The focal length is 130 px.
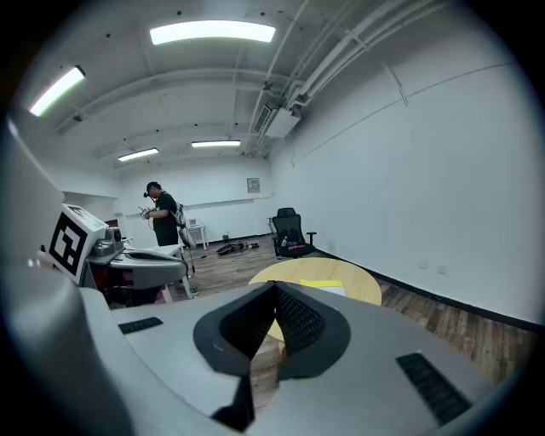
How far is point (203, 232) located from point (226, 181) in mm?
1954

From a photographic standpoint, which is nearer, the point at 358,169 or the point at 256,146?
the point at 358,169

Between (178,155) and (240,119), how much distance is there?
8.569ft

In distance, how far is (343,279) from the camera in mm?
522

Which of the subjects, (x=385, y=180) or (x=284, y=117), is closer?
(x=385, y=180)

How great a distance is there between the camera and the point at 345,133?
5.299ft

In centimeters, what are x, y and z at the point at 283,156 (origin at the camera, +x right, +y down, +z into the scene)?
(23.8, -191.5, 363.8)

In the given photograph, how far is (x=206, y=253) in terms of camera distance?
337.2 centimetres

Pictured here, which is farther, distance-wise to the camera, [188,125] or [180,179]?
[180,179]

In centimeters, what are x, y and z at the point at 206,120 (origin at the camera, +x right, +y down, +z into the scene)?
(-170.6, -247.4, 251.3)

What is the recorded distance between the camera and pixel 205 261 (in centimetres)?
282.2

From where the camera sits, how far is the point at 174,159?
3722 mm

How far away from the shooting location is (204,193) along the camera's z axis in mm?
4167

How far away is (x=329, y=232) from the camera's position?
228.3 centimetres

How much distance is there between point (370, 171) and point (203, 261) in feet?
12.076

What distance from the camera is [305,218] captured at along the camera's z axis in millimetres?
3017

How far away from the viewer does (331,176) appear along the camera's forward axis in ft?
6.763

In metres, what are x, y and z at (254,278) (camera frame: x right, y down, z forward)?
(-0.110, 0.308, 0.634)

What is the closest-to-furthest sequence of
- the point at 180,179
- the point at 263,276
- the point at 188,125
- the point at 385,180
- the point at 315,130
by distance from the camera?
the point at 263,276, the point at 385,180, the point at 315,130, the point at 188,125, the point at 180,179

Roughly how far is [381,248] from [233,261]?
2.705m

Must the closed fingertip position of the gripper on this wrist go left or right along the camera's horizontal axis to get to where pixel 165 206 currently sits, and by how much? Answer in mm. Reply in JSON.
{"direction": "left", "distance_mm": 1517}

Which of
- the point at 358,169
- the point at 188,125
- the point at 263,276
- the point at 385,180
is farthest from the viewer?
the point at 188,125

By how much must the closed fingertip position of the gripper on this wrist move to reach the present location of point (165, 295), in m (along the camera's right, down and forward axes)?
(-1.058, 0.686, 0.813)

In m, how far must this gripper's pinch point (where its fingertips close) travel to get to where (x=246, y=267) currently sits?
2.485

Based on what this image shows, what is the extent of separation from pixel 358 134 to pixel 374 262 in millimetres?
1790

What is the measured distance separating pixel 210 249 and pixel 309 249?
3.137 meters

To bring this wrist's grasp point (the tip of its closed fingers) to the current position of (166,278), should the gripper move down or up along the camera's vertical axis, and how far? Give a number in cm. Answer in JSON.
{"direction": "down", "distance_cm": 2.3}
